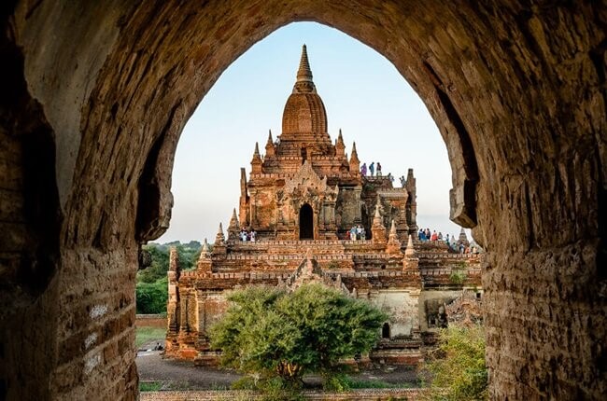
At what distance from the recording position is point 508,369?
18.4ft

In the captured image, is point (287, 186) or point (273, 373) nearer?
point (273, 373)

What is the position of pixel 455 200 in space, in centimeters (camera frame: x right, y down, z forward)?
(152, 0, 674)

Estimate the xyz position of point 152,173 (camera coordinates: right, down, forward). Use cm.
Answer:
(-141, -25, 632)

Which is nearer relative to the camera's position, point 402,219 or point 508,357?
point 508,357

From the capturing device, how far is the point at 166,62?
5.36m

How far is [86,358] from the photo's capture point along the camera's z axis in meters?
4.76

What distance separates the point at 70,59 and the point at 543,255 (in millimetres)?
3384

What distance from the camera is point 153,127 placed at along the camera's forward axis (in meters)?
5.96

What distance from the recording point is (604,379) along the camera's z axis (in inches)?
152

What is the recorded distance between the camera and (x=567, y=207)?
437 cm

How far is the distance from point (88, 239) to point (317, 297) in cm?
1874

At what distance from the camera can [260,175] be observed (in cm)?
3784

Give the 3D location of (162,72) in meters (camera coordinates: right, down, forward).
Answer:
(-1.13, -1.03, 5.41)

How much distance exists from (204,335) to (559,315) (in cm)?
2375

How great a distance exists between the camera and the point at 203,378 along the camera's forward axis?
80.7 feet

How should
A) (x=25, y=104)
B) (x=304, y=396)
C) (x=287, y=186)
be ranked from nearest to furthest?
(x=25, y=104) → (x=304, y=396) → (x=287, y=186)

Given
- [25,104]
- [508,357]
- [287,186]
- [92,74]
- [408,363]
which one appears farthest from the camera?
[287,186]

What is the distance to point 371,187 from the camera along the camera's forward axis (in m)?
39.6

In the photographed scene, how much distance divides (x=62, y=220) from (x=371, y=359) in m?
23.4

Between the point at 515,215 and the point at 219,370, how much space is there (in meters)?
22.2

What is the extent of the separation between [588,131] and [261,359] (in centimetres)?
1834

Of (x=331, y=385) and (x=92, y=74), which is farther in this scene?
(x=331, y=385)
